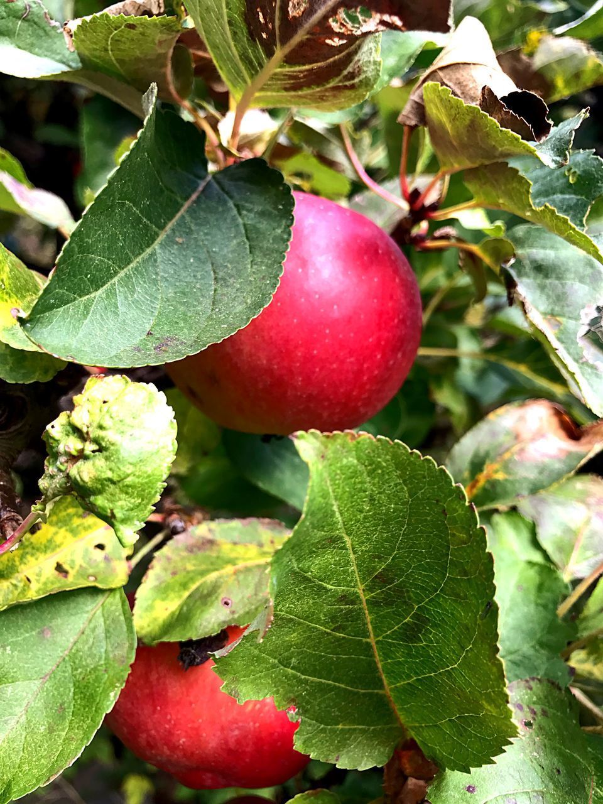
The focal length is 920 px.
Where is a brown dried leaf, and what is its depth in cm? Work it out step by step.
Pixel: (480, 85)
Opposite edges: (435, 60), (551, 125)
Apparent size = √((551 - 435)² + (125 - 60)²) = 133 px
Actual size ≈ 3.4 cm
Distance from the camera = focal length · actual size / apparent size = 920 · 3.4 / 133 = 23.5 cm
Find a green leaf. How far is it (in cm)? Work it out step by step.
Pixel: (379, 614)
Opposite edges: (362, 436), (389, 757)
Apparent size = √((389 - 362)² + (757 - 436)²) = 322 px
Actual size ≈ 7.5 cm
Distance from the camera = focal length · actual size / apparent size = 920 · 7.5 / 322 = 21.4 cm
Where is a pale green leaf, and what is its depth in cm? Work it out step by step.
Pixel: (166, 255)
Opposite edges: (55, 353), (266, 163)
Apparent size = √((266 - 55)² + (353 - 163)²) = 284 px
Actual size ≈ 6.9 cm
Distance from the camera = focal length · actual size / apparent size = 920 · 6.9 / 284 = 22.4 cm
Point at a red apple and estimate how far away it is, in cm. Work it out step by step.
Pixel: (315, 332)
Opposite edges: (231, 426), (395, 245)
Apparent size = √((395 - 231)² + (426 - 245)²) = 244 px
Actual size ≈ 6.7 cm
Distance from the camera = focal length · actual size / apparent size = 920 · 6.7 / 244 = 25.3 cm
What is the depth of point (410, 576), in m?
0.21
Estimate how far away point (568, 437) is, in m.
0.31
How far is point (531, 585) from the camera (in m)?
0.29
